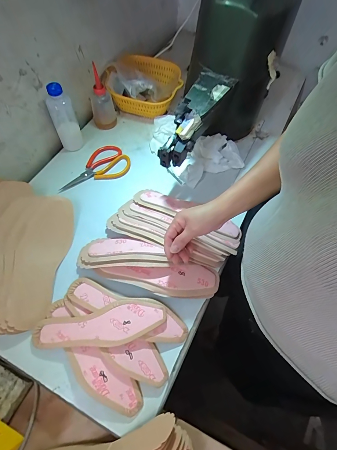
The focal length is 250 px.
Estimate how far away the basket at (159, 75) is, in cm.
75.1
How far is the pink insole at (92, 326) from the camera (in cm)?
47.0
